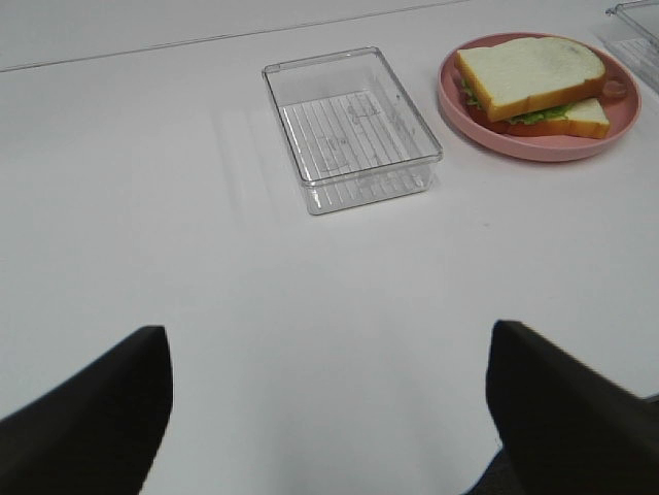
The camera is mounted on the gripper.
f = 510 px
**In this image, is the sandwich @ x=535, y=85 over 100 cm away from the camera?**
No.

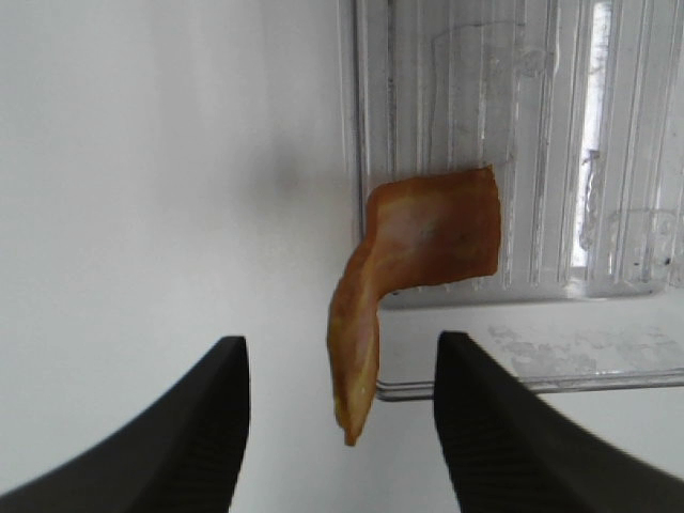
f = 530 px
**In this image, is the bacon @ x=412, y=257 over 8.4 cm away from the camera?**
Yes.

